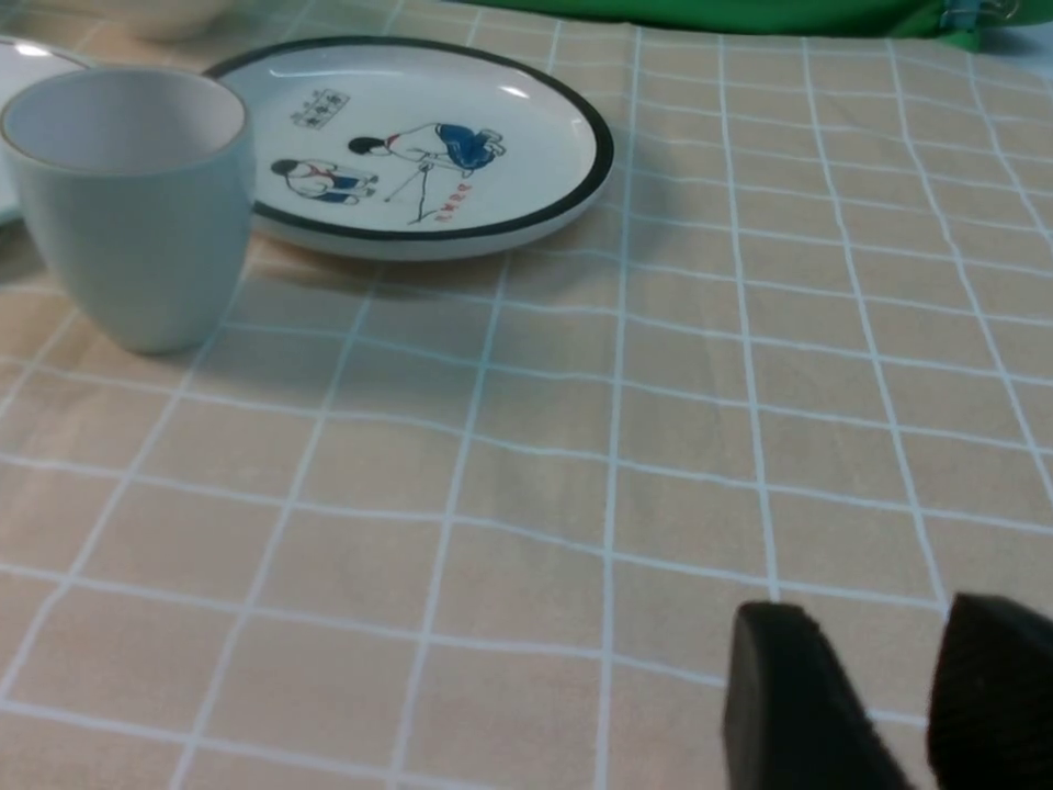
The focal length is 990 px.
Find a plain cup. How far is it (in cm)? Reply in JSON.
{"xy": [129, 140], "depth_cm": 33.4}
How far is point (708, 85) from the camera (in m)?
0.552
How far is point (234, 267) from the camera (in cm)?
33.0
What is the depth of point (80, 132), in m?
0.324
